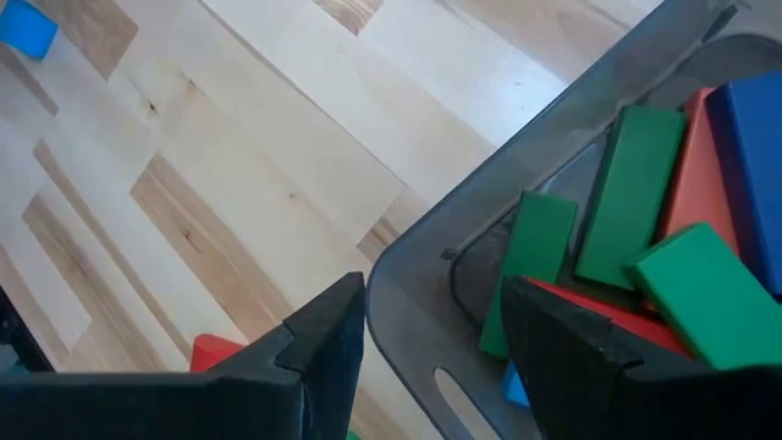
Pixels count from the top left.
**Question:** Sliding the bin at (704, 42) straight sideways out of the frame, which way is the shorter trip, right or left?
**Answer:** right

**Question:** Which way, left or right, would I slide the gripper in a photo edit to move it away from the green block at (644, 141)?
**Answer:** left

